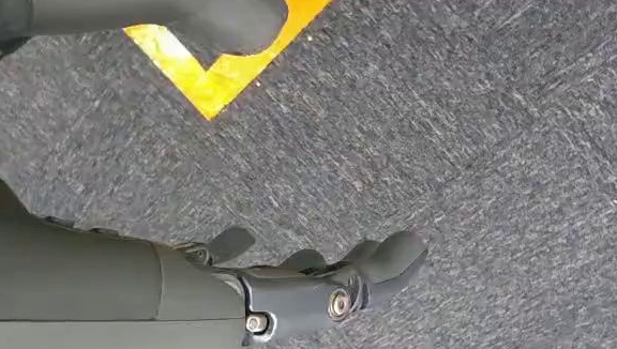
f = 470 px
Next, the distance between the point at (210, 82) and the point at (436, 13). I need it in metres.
0.326 m.
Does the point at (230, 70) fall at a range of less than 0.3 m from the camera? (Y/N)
N.
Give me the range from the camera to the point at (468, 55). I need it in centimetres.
60.0 cm.
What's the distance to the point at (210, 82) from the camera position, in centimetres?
68.5 cm.
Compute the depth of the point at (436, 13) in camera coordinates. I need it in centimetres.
58.9 cm.
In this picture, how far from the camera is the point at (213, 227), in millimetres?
781 mm.
